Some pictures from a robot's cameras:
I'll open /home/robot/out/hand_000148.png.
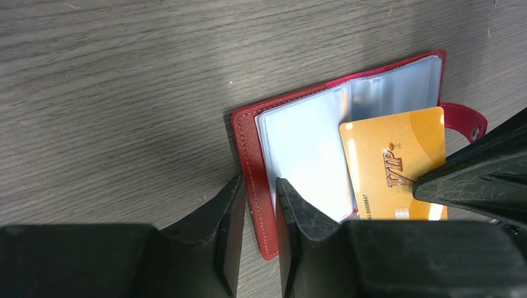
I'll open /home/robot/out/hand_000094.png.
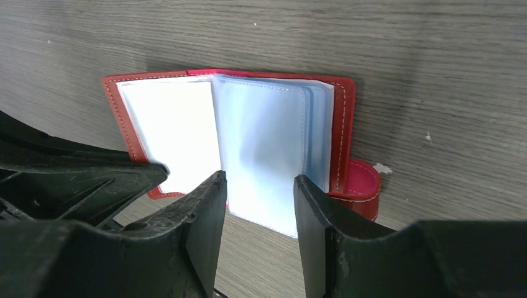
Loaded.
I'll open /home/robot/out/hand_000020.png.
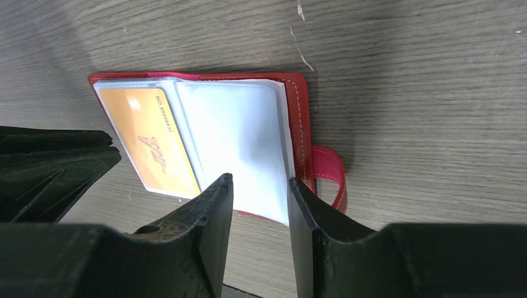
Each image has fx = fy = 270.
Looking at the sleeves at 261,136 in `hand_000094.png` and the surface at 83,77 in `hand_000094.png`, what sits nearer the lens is the sleeves at 261,136 in `hand_000094.png`.
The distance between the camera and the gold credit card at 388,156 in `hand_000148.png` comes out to 16.2 centimetres.
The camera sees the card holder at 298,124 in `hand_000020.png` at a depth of 13.1 centimetres.
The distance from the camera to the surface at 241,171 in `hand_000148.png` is 15.0 centimetres.
